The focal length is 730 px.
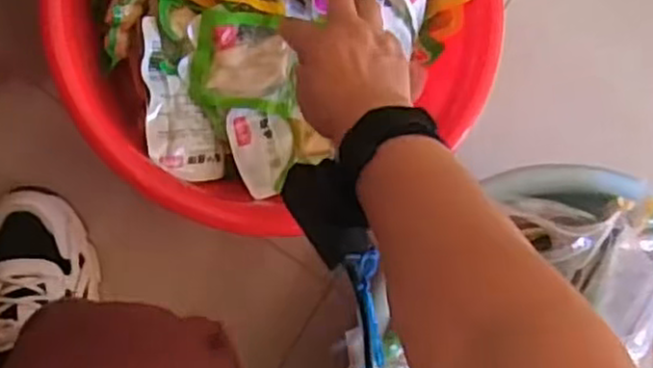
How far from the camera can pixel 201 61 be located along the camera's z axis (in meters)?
0.586

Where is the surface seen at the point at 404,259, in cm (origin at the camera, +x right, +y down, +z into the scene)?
(3.6, 3.5, 35.7)

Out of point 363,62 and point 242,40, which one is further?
point 242,40

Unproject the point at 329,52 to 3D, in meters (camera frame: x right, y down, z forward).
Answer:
(0.002, -0.088, 0.484)

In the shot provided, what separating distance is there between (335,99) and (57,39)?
0.229 meters

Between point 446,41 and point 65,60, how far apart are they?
12.71 inches

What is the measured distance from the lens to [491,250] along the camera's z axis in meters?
0.313

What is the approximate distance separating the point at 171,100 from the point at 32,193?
15.1 cm

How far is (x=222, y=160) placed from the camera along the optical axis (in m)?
0.615

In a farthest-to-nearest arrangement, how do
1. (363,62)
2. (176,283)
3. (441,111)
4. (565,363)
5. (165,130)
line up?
(176,283)
(441,111)
(165,130)
(363,62)
(565,363)

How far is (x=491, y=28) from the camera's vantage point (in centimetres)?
61.8

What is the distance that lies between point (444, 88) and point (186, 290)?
43.2cm

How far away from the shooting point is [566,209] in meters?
0.599

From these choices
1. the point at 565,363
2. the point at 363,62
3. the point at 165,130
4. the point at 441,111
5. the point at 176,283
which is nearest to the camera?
the point at 565,363

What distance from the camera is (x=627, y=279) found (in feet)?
1.641

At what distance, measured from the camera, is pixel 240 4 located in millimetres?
586

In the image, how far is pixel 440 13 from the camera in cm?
64.5

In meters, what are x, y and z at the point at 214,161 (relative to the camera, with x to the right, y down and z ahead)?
(-0.096, -0.020, 0.610)

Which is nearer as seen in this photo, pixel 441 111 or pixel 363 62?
pixel 363 62

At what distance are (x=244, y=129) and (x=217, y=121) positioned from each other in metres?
0.025

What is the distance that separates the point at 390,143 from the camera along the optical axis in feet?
1.317

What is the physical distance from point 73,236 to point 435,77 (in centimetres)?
34.5
